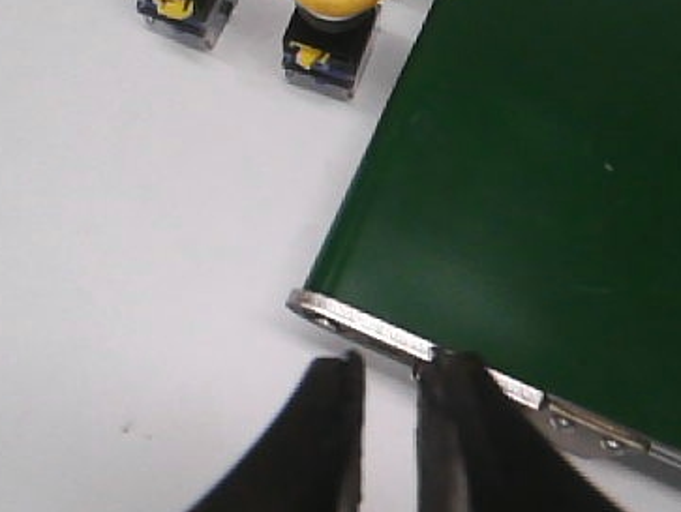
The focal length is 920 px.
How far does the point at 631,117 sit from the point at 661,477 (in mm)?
135

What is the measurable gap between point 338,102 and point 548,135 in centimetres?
10.1

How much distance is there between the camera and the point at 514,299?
0.280 meters

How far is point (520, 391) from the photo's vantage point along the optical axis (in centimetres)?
27.1

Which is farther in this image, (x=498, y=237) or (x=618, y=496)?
(x=618, y=496)

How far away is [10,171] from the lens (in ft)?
1.167

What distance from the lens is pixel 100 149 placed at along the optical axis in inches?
14.11

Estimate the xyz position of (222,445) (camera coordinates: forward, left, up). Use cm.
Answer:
(33.5, 4.2, -6.7)

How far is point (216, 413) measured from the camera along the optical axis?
33.7 cm

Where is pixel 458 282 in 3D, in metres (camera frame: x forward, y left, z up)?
(0.280, -0.036, -0.008)

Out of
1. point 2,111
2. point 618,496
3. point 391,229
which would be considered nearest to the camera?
point 391,229

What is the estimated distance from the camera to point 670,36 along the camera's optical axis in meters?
0.302

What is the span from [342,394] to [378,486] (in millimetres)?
232

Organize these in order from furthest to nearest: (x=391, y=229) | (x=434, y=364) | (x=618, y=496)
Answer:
(x=618, y=496)
(x=391, y=229)
(x=434, y=364)

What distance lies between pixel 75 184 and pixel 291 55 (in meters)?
0.095

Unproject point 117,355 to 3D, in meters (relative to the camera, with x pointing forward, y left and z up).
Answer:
(0.341, 0.080, -0.036)

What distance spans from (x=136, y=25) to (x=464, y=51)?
14.4cm

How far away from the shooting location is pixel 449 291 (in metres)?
0.279

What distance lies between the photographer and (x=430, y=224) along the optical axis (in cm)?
28.4

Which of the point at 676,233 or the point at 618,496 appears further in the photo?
the point at 618,496

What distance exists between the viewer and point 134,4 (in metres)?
0.373

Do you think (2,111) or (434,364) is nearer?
(434,364)

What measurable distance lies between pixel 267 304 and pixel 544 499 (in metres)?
0.267
